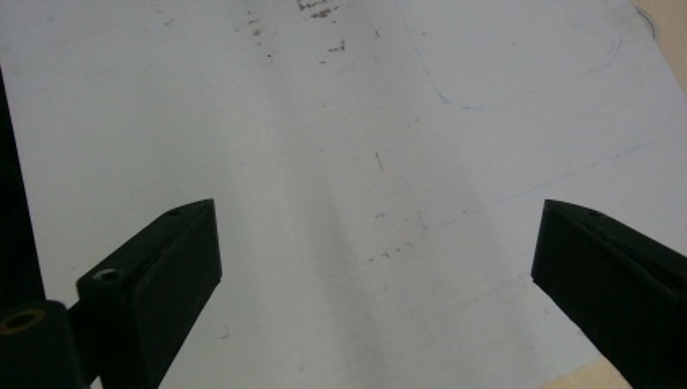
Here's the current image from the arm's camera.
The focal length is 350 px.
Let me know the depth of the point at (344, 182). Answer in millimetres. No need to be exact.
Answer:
It's 254 mm away.
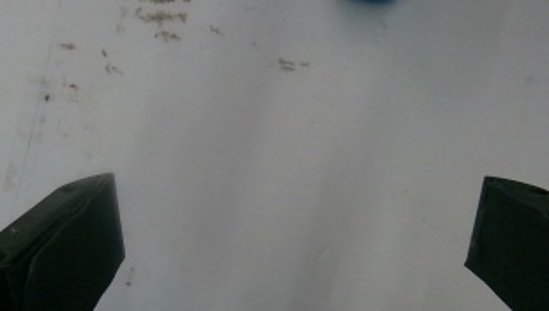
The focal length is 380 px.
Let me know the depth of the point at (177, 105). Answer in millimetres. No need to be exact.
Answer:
It's 210 mm away.
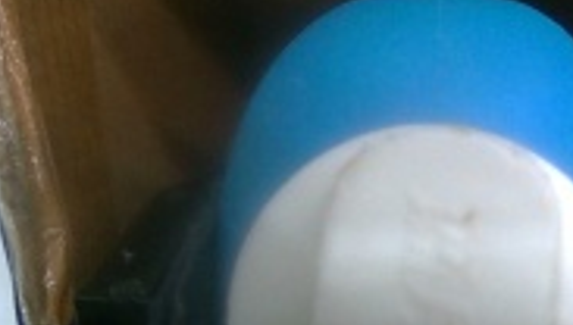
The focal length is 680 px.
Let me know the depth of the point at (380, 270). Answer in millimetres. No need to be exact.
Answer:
It's 67 mm away.
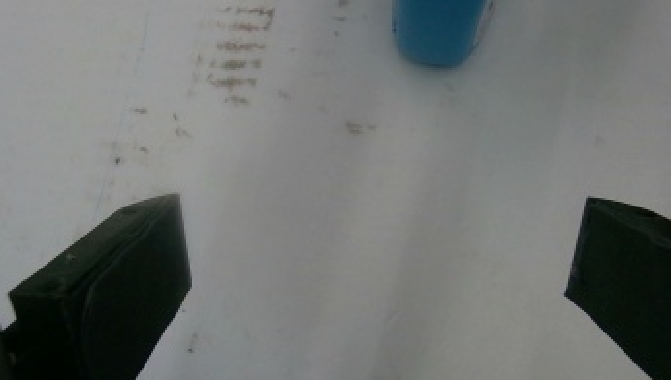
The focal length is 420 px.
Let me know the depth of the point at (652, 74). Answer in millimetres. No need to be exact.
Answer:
It's 212 mm away.
